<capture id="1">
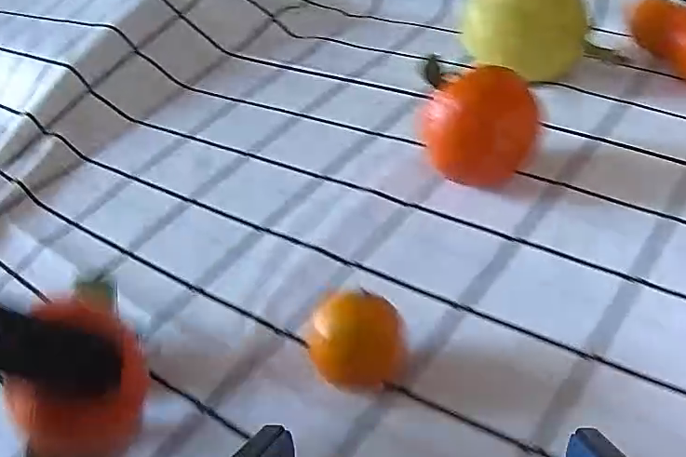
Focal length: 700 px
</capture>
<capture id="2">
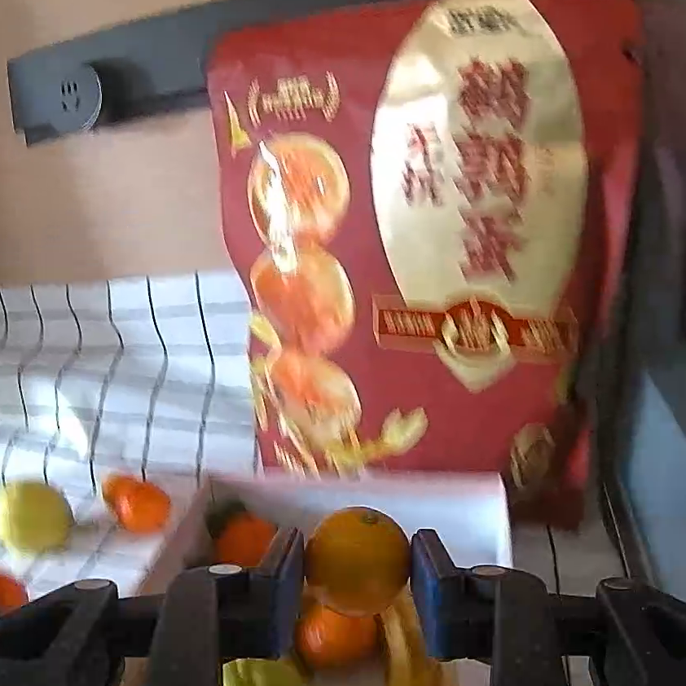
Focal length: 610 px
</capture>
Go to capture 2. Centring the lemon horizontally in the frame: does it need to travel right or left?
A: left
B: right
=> B
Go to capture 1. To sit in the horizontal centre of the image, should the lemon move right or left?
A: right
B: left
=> B
